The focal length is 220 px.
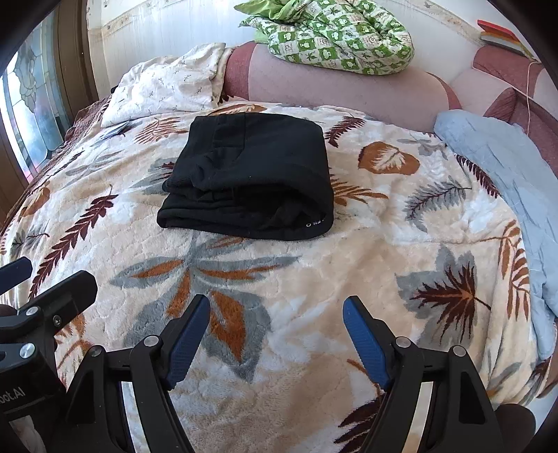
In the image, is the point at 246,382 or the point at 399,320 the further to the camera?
the point at 399,320

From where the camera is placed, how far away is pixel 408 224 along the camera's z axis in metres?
0.216

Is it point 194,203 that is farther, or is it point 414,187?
point 414,187

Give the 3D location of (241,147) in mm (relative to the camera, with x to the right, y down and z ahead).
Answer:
(-37, -102, 218)

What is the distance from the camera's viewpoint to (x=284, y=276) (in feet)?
0.558

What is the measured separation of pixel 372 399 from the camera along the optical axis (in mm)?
108

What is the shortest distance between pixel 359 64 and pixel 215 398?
670 mm

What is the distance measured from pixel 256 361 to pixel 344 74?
63.9 centimetres

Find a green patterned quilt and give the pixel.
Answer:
(335,35)

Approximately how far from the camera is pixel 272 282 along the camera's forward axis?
6.60 inches

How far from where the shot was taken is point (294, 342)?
13.6 centimetres

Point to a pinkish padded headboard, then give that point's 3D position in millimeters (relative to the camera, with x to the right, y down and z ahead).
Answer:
(348, 87), at (198, -417, 451)

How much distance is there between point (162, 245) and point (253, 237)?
90 millimetres

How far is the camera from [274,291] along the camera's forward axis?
0.162 meters

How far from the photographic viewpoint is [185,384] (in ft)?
0.376

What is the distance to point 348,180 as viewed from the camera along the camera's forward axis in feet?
0.838

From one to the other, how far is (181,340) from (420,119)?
71.8 cm

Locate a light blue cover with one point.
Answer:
(502, 167)

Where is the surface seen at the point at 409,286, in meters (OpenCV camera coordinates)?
(0.123, 0.042, 0.166)

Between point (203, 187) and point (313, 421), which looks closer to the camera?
point (313, 421)
